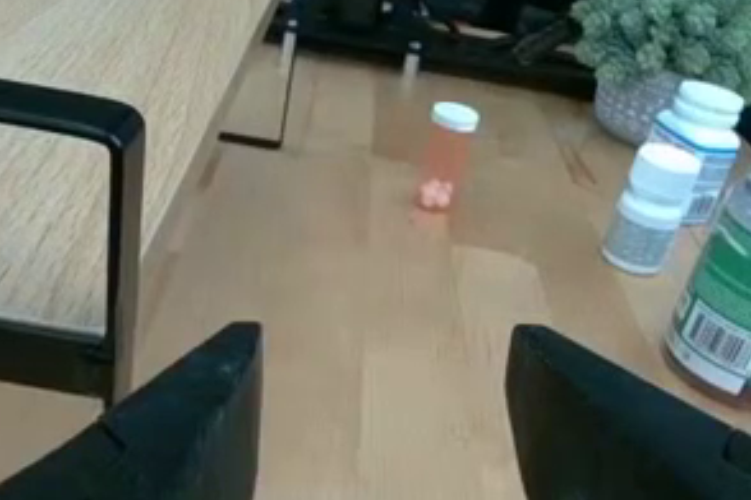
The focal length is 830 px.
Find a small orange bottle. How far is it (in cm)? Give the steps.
Pixel: (455, 121)
Edges: (437, 210), (458, 102)
Apparent size = sqrt((458 - 437)^2 + (210 - 102)^2) = 110 px
Real size ≈ 6.6 cm
Depth = focal length * real size / apparent size = 830 * 6.6 / 110 = 49.8 cm
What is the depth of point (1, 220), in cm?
14.1
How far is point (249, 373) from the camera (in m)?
0.093
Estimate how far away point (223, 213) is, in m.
0.461
